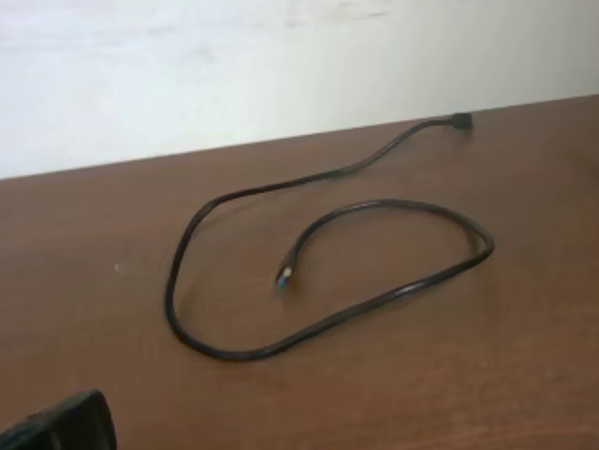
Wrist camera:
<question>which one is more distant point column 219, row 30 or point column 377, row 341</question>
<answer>Point column 219, row 30 is deeper.</answer>
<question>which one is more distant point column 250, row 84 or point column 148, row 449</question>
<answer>Point column 250, row 84 is deeper.</answer>
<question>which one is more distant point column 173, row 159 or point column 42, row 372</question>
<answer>Point column 173, row 159 is deeper.</answer>
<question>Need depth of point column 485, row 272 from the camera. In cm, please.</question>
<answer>The camera is 39 centimetres from point column 485, row 272.</answer>
